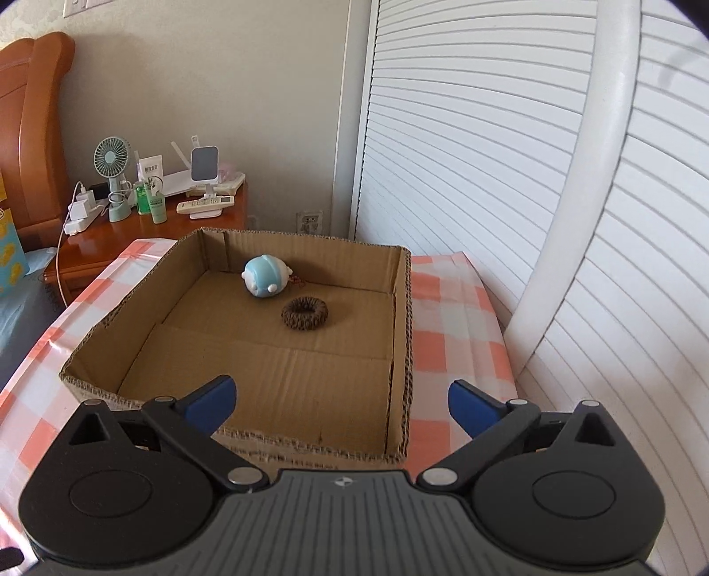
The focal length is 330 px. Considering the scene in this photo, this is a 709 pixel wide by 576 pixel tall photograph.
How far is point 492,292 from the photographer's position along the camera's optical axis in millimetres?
443

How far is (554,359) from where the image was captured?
29.6 cm

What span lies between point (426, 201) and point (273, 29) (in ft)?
2.152

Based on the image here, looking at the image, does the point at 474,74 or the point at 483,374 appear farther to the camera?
the point at 474,74

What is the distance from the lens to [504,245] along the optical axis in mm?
405

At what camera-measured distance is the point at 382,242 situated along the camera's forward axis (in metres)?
0.844

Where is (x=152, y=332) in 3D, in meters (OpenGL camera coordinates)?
(-0.198, -0.029, -0.300)

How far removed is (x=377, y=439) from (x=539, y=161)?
34.8 centimetres

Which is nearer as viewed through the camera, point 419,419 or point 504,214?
point 419,419

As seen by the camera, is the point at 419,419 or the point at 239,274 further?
the point at 239,274

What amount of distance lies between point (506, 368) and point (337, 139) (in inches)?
32.70

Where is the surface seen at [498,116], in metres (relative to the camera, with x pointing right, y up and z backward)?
(0.210, 0.256, -0.361)

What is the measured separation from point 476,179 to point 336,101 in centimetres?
60.3

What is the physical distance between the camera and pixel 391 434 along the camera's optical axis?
0.213 meters

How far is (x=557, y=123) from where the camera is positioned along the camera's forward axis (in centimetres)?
27.0

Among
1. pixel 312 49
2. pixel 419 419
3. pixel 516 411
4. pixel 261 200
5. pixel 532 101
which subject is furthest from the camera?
pixel 261 200

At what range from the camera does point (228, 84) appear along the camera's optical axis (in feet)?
2.369

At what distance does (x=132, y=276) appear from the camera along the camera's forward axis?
404 mm

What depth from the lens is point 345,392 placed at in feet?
0.892

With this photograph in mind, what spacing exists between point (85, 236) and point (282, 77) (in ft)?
2.192

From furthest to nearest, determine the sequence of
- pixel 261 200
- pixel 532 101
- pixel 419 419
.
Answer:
pixel 261 200
pixel 532 101
pixel 419 419

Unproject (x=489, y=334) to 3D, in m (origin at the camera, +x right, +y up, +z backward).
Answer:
(0.169, -0.035, -0.357)

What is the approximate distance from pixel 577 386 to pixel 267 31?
1.011 metres
